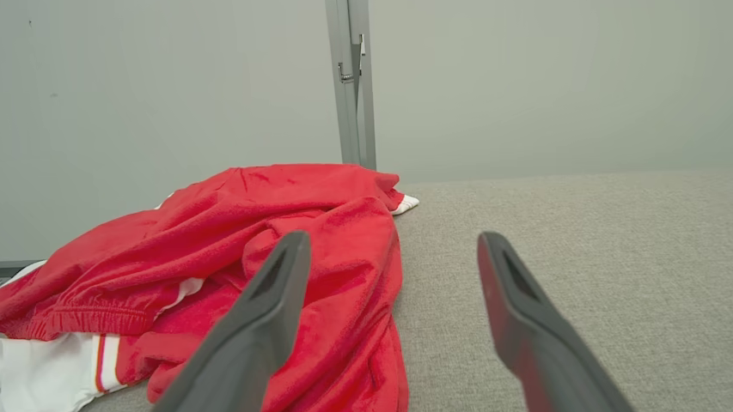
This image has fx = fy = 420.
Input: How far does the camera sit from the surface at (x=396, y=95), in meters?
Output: 0.723 meters from the camera.
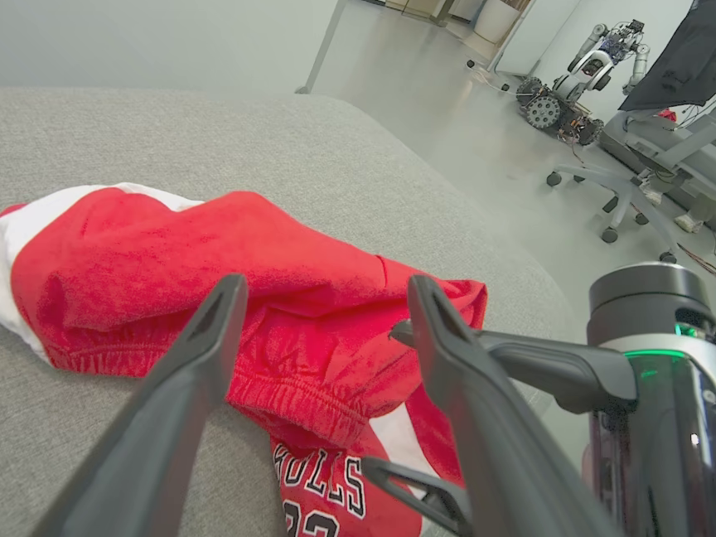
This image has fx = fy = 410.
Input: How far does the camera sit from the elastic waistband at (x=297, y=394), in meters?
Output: 0.175 meters from the camera.
